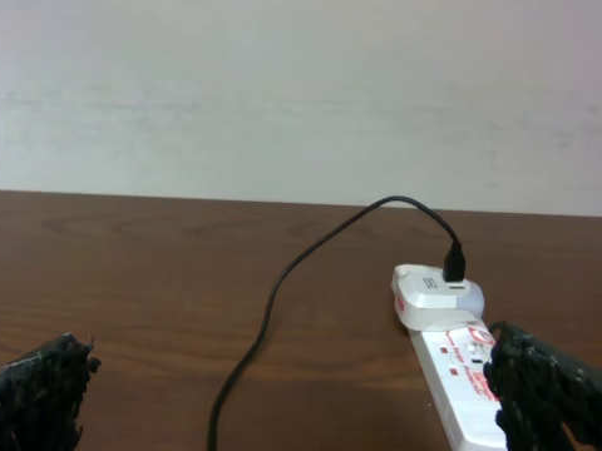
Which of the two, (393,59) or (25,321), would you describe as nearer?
(25,321)

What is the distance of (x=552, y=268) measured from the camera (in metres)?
0.491

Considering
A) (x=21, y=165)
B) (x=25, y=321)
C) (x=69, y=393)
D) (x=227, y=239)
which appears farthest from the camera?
(x=21, y=165)

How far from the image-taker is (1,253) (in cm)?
47.1

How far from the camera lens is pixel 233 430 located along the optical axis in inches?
11.15

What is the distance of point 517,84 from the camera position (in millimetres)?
569

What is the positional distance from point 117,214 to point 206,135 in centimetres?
17.3

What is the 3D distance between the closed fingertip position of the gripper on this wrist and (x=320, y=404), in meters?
0.235

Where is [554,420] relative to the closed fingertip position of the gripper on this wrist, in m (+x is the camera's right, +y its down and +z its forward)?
(0.050, 0.000, -0.022)

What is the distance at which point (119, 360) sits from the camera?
333 millimetres

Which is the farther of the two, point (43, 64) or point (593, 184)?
point (593, 184)

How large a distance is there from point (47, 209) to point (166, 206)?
17.6cm

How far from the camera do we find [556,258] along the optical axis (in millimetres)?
512

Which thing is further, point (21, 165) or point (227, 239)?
point (21, 165)

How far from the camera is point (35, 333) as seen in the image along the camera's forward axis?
13.96 inches

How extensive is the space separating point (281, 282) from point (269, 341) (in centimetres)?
9.1

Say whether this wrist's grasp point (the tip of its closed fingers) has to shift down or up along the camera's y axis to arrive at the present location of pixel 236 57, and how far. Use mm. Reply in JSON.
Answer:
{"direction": "up", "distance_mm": 263}

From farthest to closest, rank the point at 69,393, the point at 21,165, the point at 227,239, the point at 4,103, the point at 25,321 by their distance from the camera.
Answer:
the point at 21,165
the point at 4,103
the point at 227,239
the point at 25,321
the point at 69,393

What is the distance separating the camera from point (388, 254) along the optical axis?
0.506 m

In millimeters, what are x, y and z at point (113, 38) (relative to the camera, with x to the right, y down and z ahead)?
(-253, -253, 531)

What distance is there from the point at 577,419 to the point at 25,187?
0.741m

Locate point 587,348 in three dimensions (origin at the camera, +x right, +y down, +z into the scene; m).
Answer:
(0.254, 0.110, 0.373)

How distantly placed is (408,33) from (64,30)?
45.9cm

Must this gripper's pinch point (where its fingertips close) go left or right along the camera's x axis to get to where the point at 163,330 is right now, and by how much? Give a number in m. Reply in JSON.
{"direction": "left", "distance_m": 0.121}

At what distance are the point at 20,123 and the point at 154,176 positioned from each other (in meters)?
0.209

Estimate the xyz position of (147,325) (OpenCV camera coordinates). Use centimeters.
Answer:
(-14.4, 9.4, 37.4)

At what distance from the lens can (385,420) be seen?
0.297m
